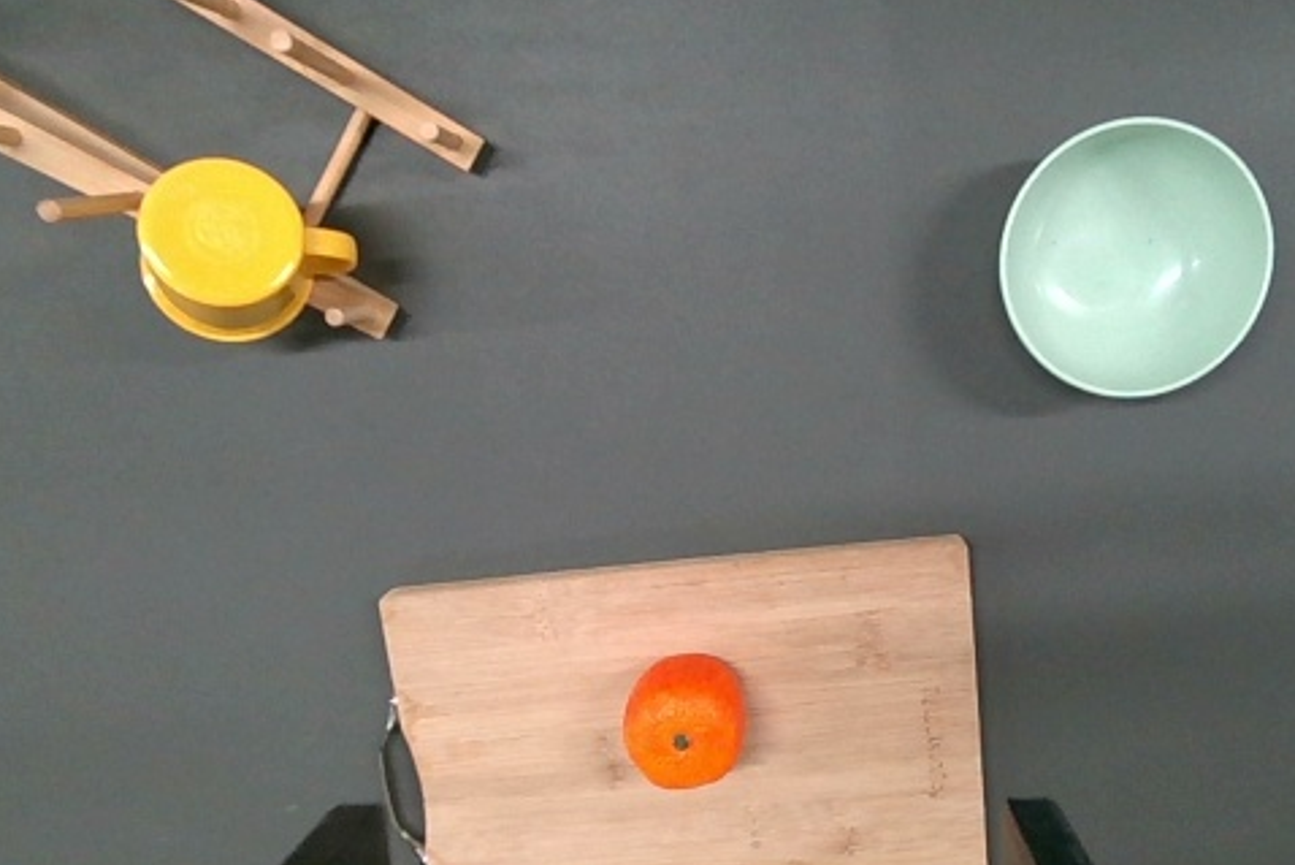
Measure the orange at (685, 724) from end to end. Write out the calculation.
True size ≈ 7.0 cm
Opposite edges: (685, 654), (685, 787)
Apparent size = 787 - 654 = 133 px
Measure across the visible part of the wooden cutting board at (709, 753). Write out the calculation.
True size ≈ 32.4 cm
Opposite edges: (422, 780), (977, 728)
Apparent size = √((977 - 422)² + (780 - 728)²) = 557 px
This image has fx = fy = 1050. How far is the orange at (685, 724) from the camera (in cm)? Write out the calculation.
Depth = focal length · true size / apparent size = 1050 · 7.0 / 133 = 55.3 cm
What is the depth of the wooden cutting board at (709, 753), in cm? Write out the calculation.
Depth = focal length · true size / apparent size = 1050 · 32.4 / 557 = 61.1 cm
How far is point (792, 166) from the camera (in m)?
0.555
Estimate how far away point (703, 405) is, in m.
0.580
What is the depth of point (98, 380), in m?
0.576
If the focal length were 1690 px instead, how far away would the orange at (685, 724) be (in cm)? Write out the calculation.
Depth = focal length · true size / apparent size = 1690 · 7.0 / 133 = 88.9 cm
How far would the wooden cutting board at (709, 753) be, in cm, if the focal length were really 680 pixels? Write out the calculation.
Depth = focal length · true size / apparent size = 680 · 32.4 / 557 = 39.6 cm
